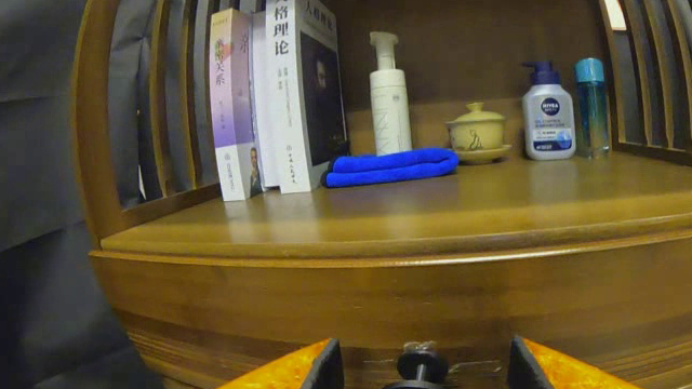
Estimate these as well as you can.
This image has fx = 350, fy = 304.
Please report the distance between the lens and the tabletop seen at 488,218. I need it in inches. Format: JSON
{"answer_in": 7.1}
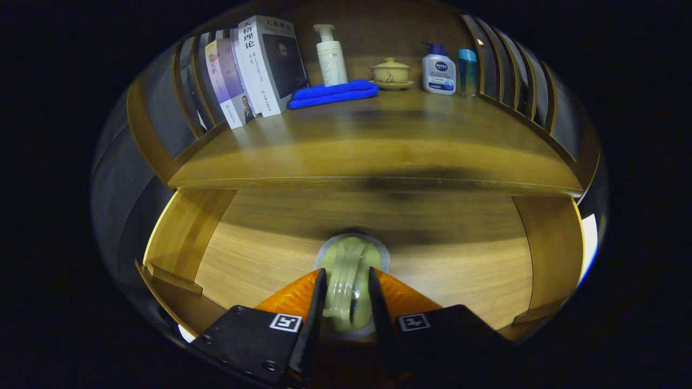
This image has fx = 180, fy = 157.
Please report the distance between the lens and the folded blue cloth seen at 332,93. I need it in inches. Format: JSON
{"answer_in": 8.2}
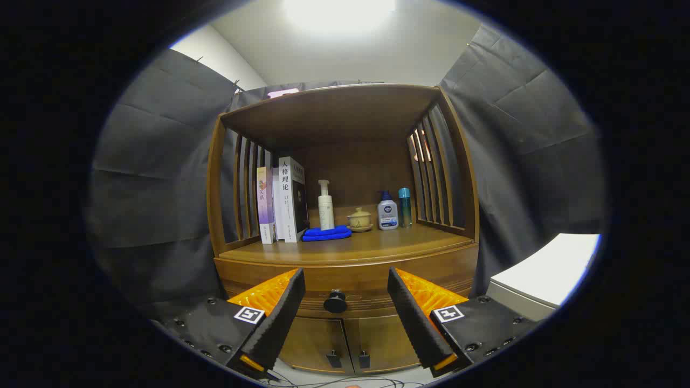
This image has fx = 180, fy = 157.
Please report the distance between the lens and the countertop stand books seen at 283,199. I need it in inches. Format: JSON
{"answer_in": 18.2}
